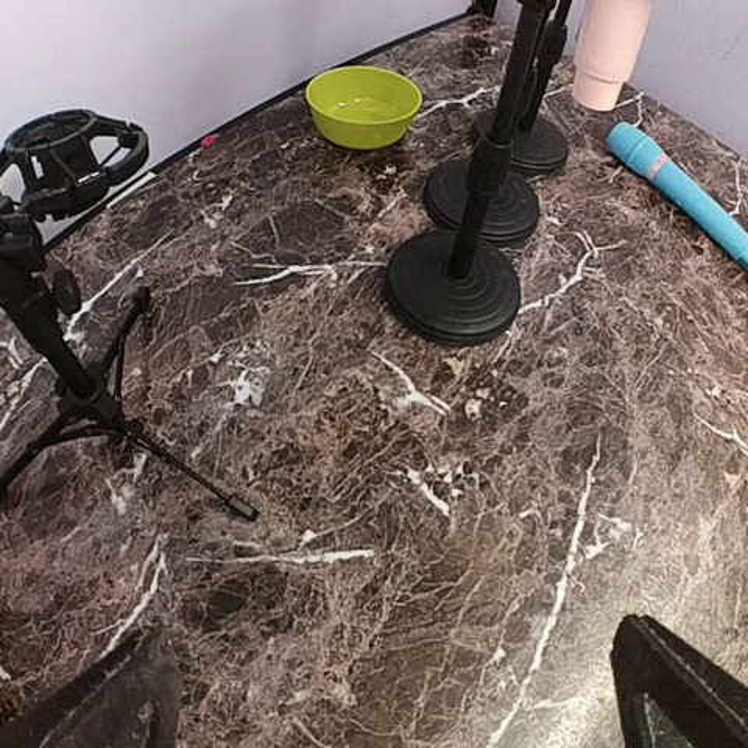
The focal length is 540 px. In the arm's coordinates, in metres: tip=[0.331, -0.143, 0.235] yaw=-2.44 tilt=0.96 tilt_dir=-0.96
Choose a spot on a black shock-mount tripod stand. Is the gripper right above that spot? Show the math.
Black shock-mount tripod stand: pixel (67, 183)
Where the gripper would land: (352, 661)
Error right in the image ≈ -0.145 m
Error up in the image ≈ 0.185 m
Image right, in the arm's axes = (cos(yaw), sin(yaw)) = (cos(-2.44), sin(-2.44)) = (-0.764, -0.645)
Image up, in the arm's axes = (-sin(yaw), cos(yaw)) = (0.645, -0.764)
Move = error right · image right + error up · image up = -0.145 · (-0.764, -0.645) + 0.185 · (0.645, -0.764) = (0.230, -0.048) m
New position = tip + move = (0.331, -0.143) + (0.230, -0.048) = (0.561, -0.191) m
Distance to move = √(0.230² + (-0.048)²) = 0.235 m
Lined up (within 0.02 m)? 0.235 ≥ 0.02, so no
